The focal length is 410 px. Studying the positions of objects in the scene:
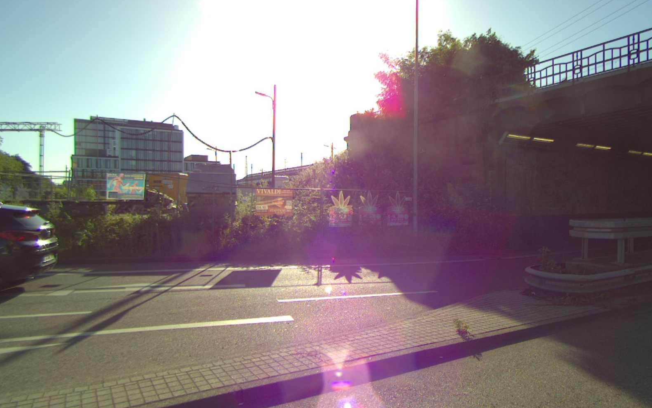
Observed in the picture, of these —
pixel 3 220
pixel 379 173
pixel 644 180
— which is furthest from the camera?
pixel 644 180

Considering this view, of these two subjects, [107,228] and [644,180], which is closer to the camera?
[107,228]

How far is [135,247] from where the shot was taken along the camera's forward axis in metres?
11.4

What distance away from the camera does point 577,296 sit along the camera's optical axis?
671 cm

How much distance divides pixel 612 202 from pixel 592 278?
17228mm

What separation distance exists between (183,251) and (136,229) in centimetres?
169

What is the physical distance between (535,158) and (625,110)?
4.10 m

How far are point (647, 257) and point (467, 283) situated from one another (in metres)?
3.62

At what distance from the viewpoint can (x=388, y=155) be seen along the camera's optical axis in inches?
742

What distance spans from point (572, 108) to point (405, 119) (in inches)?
294

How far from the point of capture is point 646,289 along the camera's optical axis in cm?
758

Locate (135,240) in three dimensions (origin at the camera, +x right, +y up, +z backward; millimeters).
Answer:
(-5466, -1019, -11794)

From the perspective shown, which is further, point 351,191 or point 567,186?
point 567,186

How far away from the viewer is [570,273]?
22.1 ft

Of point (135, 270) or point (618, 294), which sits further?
point (135, 270)

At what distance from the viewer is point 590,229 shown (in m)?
7.49

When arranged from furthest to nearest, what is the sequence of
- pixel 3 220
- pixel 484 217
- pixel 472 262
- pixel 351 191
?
1. pixel 351 191
2. pixel 484 217
3. pixel 472 262
4. pixel 3 220

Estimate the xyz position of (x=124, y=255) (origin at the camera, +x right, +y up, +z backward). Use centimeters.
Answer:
(-536, -131, -1094)

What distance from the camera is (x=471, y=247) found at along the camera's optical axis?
14.3 metres

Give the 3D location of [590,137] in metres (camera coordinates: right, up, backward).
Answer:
(12.23, 2.95, -18.65)

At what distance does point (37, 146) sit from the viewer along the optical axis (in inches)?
1047

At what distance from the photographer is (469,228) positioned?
15329 mm

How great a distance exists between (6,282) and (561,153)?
19957 mm
